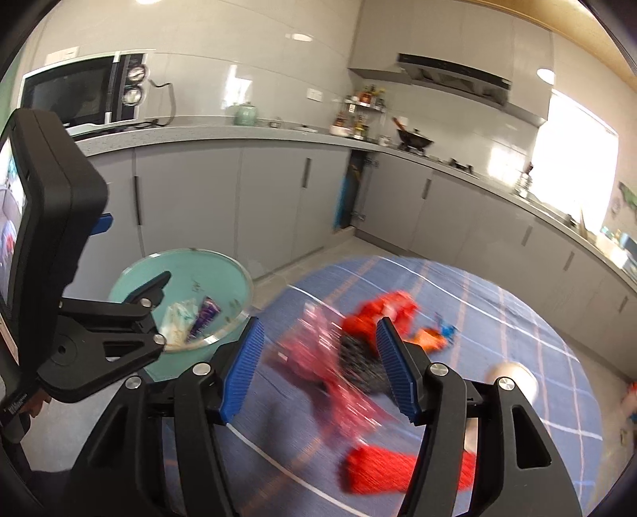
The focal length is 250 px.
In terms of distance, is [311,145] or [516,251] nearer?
[311,145]

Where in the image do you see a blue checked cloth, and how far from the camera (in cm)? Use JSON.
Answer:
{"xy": [518, 326], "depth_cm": 32.8}

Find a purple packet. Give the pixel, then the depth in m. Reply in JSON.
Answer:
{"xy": [205, 316], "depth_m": 0.418}

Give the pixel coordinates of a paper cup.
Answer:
(518, 378)

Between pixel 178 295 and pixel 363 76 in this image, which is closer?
pixel 178 295

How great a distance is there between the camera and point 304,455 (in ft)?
0.467

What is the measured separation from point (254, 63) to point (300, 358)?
5.415ft

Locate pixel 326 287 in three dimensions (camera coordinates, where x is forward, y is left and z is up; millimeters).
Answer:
(339, -10, -37)

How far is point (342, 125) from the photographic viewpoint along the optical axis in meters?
2.004

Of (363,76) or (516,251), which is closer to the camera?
(516,251)

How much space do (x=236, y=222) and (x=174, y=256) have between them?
58.5 cm

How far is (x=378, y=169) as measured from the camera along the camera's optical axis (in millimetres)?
1747

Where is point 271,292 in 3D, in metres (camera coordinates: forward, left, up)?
(1.250, 0.246, -0.165)

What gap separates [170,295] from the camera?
1.289 feet

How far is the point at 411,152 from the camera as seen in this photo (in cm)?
169.9

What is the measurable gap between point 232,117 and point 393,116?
5.049 ft

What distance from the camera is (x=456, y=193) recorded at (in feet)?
4.849

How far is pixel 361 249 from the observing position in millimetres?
1865

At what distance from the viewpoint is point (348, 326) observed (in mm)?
235

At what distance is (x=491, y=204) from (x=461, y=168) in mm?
415

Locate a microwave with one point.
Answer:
[84,92]

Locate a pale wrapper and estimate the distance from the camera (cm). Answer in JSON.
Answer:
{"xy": [177, 318], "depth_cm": 36.8}

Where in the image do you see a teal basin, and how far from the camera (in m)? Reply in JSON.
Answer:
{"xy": [131, 282], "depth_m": 0.312}
